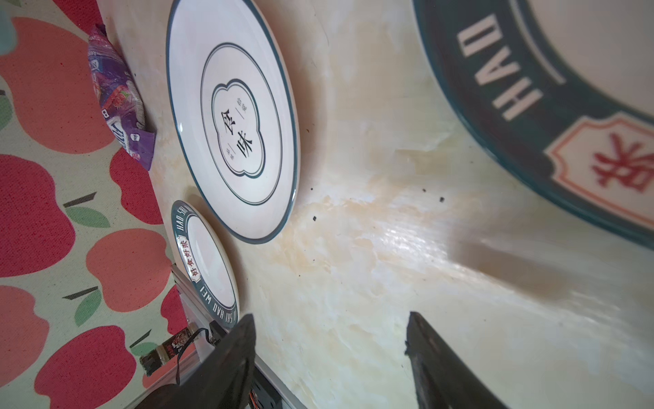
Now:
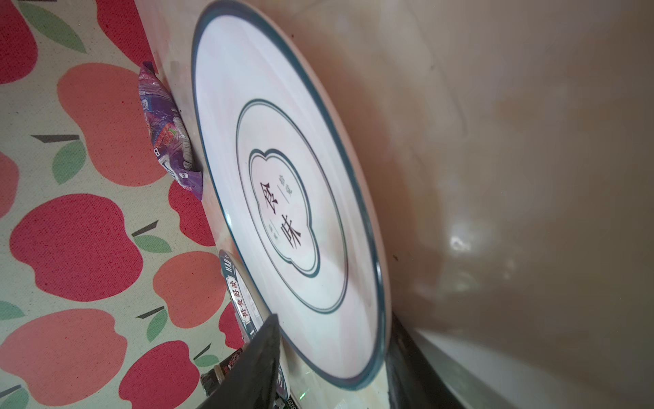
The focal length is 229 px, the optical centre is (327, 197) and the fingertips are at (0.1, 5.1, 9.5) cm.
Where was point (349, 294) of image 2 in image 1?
[282, 173]
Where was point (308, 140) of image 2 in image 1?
[258, 64]
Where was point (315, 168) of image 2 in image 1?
[262, 82]
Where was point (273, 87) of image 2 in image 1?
[237, 29]
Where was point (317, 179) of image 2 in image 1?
[264, 90]
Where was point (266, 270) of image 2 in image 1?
[221, 193]
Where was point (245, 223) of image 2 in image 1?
[204, 157]
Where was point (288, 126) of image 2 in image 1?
[245, 58]
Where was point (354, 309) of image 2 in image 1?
[283, 182]
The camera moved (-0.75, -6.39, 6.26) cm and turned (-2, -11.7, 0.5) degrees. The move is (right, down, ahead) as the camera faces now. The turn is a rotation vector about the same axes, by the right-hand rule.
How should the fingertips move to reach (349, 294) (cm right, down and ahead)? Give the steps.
Match in image 1: (282, 173)
Lens distortion: small
Corrected for the turn = (282, 173) rotated by (2, 11.7, -0.5) degrees = (329, 166)
Shift in y = 166 - 294 = -128 px
Pixels from centre = 166 - 197 = -31 px
Depth = (focal length * move down - pixels from centre * move ahead) / shift = (229 * (-6.39) - (-31) * 6.26) / (-128) = (-1463.31 - (-194.06)) / (-128) = -1269.25 / (-128) = 9.9 cm
Right of the camera ≈ 0.9 cm
Down from the camera ≈ 3.9 cm
From the fingertips = (right, down, depth) - fingertips = (0.9, 3.9, 9.9) - (0.1, 5.1, 9.5) = (0.8, -1.2, 0.4) cm
Would the fingertips close on that exact spot? maybe
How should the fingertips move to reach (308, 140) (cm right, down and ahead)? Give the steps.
Match in image 1: (258, 64)
Lens distortion: small, but non-square pixels can throw off triangulation
Depth by eye ≈ 7.9 cm
Right of the camera ≈ -0.7 cm
Down from the camera ≈ -1.8 cm
From the fingertips = (right, down, depth) - fingertips = (-0.7, -1.8, 7.9) - (0.1, 5.1, 9.5) = (-0.8, -6.9, -1.6) cm
Would the fingertips close on that exact spot? no
